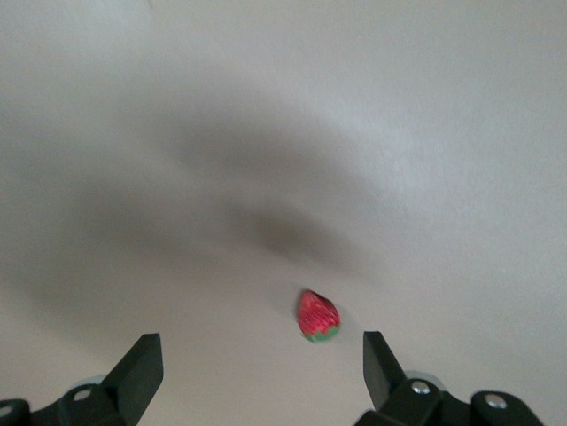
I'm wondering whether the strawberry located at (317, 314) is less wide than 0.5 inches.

No

